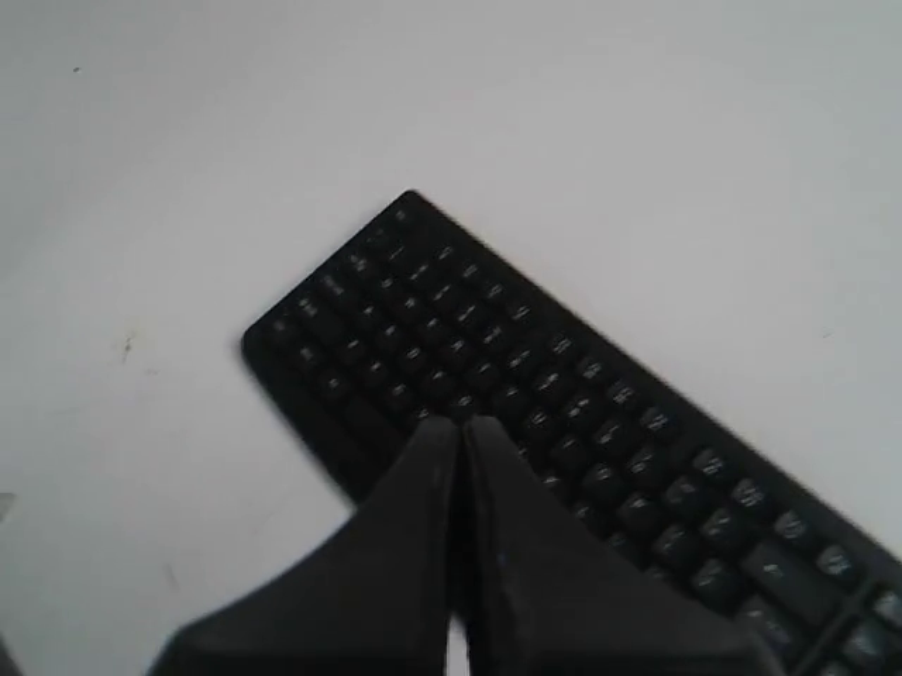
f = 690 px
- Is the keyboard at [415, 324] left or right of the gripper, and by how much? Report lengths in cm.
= left: 1.7
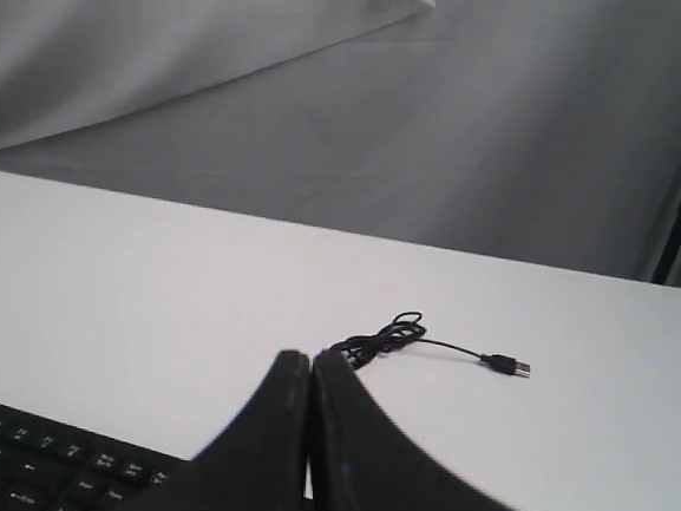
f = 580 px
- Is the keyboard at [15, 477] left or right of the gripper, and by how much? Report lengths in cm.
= left: 16.6
